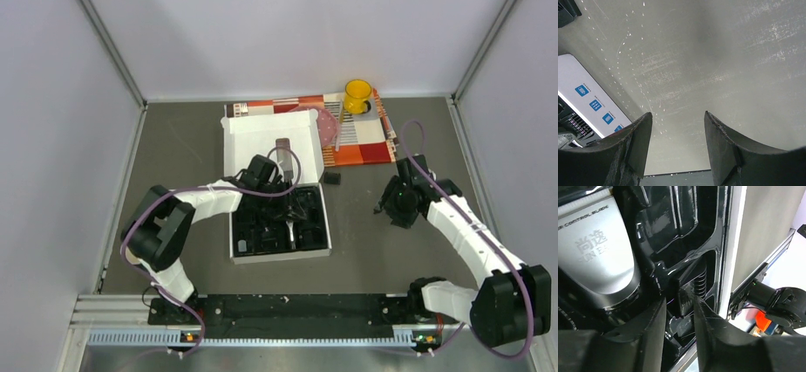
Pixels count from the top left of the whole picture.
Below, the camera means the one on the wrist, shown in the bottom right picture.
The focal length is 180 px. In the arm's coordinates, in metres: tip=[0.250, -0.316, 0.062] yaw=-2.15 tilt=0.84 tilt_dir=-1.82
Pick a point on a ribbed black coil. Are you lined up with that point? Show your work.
Ribbed black coil: pixel (700, 282)
Where the gripper would land if lowered straight down: (678, 300)
Gap right in the picture ≈ 0.023 m
Gap up in the picture ≈ 0.009 m
Picture right, in the arm's axes = (cos(yaw), sin(yaw)) = (cos(-2.15), sin(-2.15)) = (-0.547, -0.837)
Picture up, in the arm's axes = (-sin(yaw), cos(yaw)) = (0.837, -0.547)
Move = gap right · picture right + gap up · picture up = 0.023 · (-0.547, -0.837) + 0.009 · (0.837, -0.547) = (-0.005, -0.024) m
New position = tip + move = (0.250, -0.316) + (-0.005, -0.024) = (0.245, -0.340) m
Distance to move = √((-0.005)² + (-0.024)²) = 0.025 m
Lined up (within 0.02 m)? 0.025 ≥ 0.02, so no
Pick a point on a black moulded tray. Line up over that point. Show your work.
Black moulded tray: pixel (689, 208)
Where the gripper would land if lowered straight down: (678, 300)
Gap right in the picture ≈ 0.015 m
Gap up in the picture ≈ 0.071 m
Picture right, in the arm's axes = (cos(yaw), sin(yaw)) = (cos(-2.15), sin(-2.15)) = (-0.547, -0.837)
Picture up, in the arm's axes = (-sin(yaw), cos(yaw)) = (0.837, -0.547)
Move = gap right · picture right + gap up · picture up = 0.015 · (-0.547, -0.837) + 0.071 · (0.837, -0.547) = (0.051, -0.051) m
New position = tip + move = (0.250, -0.316) + (0.051, -0.051) = (0.301, -0.367) m
Distance to move = √(0.051² + (-0.051)²) = 0.072 m
Lined up before the move (within 0.02 m)? 0.072 ≥ 0.02, so no
